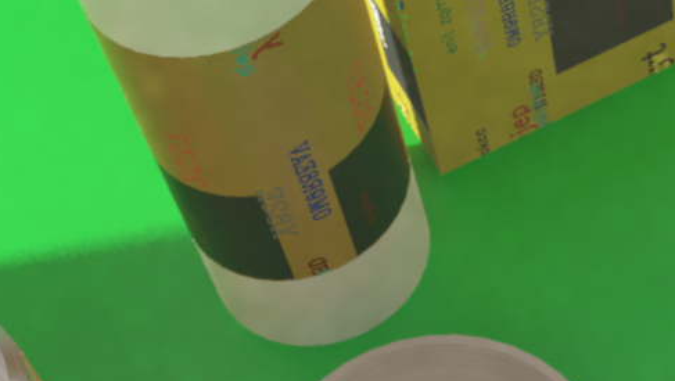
**Question:** Using depth, how far is pixel <160, 193> from pixel <139, 171>? Give it in millimetres. Answer in JSON.
**Answer:** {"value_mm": 14}

**Question:** the depth at pixel <6, 373>? Give it in millimetres. Answer in JSON.
**Answer:** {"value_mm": 458}

**Question:** Please report the distance between the lens and pixel <139, 171>. Give it in millimetres. Answer in JSON.
**Answer:** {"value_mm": 634}

**Question:** is pixel <160, 193> closer than 1300 mm to the camera
Answer in JSON.
**Answer:** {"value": true}

**Question:** What is the distance between pixel <582, 97> and pixel <230, 117>, measured point to point? Give it in millimetres. Answer in JSON.
**Answer:** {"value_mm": 173}

